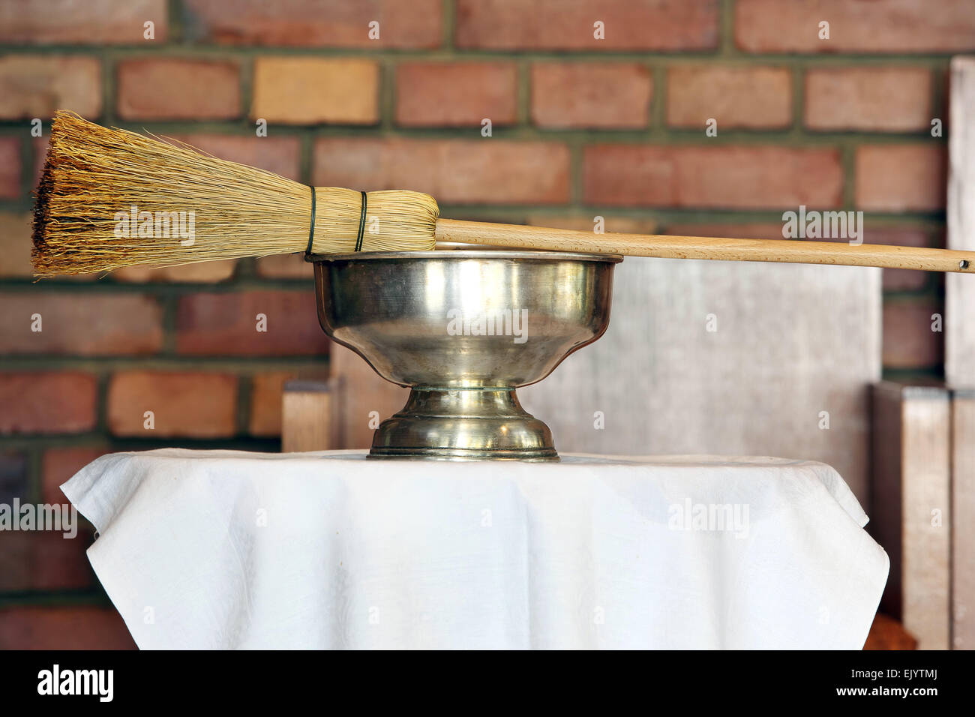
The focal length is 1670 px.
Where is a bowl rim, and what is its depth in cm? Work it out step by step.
Position in the image: (466, 255)
Opposite edges: (305, 255), (621, 255)
Size in the image = 621 - 305 = 316 px
True size ≈ 21.3 cm
Depth = focal length · true size / size in the image = 1670 · 21.3 / 316 = 112.6 cm
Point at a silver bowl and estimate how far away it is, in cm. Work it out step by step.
Position in the image: (463, 340)
Opposite edges: (331, 337), (598, 337)
Size in the image = 598 - 331 = 267 px
True size ≈ 18.3 cm
Depth = focal length · true size / size in the image = 1670 · 18.3 / 267 = 114.5 cm
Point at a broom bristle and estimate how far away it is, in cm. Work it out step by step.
Position in the image: (193, 208)
Opposite edges: (38, 196), (436, 223)
Size in the image = √((436 - 38)² + (223 - 196)²) = 399 px
True size ≈ 26.6 cm
Depth = focal length · true size / size in the image = 1670 · 26.6 / 399 = 111.3 cm
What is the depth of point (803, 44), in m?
1.581
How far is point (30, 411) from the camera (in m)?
1.569
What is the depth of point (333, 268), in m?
1.156
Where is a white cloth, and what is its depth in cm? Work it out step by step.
Position in the image: (478, 548)
Opposite edges: (97, 542), (887, 560)
Size in the image = √((887 - 97)² + (560 - 542)²) = 790 px
True size ≈ 49.9 cm
Depth = focal length · true size / size in the image = 1670 · 49.9 / 790 = 105.5 cm
